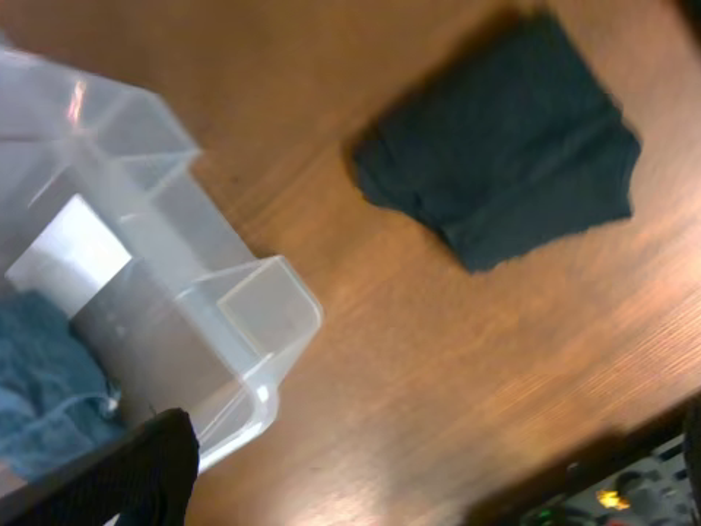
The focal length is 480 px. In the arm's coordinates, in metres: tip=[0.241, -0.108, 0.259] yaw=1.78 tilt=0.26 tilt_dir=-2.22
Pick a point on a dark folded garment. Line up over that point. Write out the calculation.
Dark folded garment: pixel (506, 139)
Going straight down, the gripper lands at: (482, 233)
Offset right in the picture: about 0.012 m
Offset up in the picture: about 0.063 m
Picture right, in the arm's axes = (cos(yaw), sin(yaw)) = (cos(1.78), sin(1.78)) = (-0.208, 0.978)
Picture up, in the arm's axes = (-sin(yaw), cos(yaw)) = (-0.978, -0.208)
Move = offset right * picture right + offset up * picture up = 0.012 * (-0.208, 0.978) + 0.063 * (-0.978, -0.208) = (-0.064, -0.001) m
Goal = tip + move = (0.241, -0.108) + (-0.064, -0.001) = (0.177, -0.109) m
Length of the move = sqrt((-0.064)^2 + (-0.001)^2) = 0.064 m
Lined up before moving (within 0.02 m)? 0.064 >= 0.02, so no
